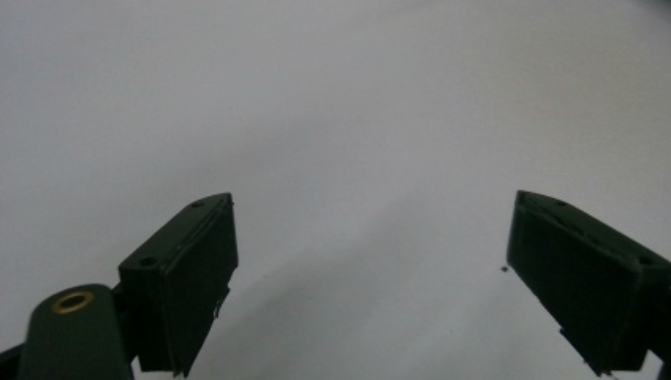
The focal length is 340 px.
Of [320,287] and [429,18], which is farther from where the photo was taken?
[429,18]

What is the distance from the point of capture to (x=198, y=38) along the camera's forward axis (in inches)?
8.50

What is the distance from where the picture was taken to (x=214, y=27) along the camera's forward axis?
0.735ft

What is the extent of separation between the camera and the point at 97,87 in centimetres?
18.2

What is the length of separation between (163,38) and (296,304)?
0.608 feet

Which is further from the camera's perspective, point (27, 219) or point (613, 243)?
point (27, 219)

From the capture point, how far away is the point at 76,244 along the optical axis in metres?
0.13

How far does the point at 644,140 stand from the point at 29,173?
0.32 meters

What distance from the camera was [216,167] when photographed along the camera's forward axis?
0.527 feet

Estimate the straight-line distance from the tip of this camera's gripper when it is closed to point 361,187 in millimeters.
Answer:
50

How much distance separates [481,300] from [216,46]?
0.20 m

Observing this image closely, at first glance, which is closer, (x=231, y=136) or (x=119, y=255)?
(x=119, y=255)

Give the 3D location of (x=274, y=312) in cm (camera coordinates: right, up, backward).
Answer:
(-2.3, -4.5, -12.6)

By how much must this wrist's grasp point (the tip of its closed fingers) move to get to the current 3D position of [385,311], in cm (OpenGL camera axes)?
(0.9, -3.8, -1.7)

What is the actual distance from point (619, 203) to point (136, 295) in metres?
0.21

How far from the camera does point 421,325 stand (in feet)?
0.42

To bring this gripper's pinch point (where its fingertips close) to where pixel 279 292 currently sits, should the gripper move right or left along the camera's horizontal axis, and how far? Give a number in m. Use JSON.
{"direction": "left", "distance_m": 0.031}

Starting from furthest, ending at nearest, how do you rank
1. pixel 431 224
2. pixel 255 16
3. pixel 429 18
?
pixel 429 18 → pixel 255 16 → pixel 431 224

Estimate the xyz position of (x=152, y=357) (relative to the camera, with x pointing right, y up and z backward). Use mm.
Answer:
(-35, -32, -65)

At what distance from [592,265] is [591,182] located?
138mm

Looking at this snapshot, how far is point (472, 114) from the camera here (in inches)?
7.88

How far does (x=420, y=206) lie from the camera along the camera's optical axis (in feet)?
0.52

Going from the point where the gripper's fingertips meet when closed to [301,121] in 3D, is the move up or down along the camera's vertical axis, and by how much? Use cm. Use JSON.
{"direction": "up", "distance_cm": 4.4}

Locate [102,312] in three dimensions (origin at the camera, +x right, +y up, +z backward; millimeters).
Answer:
(-39, -21, -57)

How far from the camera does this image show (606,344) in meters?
0.07

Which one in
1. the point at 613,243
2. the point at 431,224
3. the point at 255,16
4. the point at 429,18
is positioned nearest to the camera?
the point at 613,243

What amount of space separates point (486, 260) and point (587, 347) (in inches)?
3.01
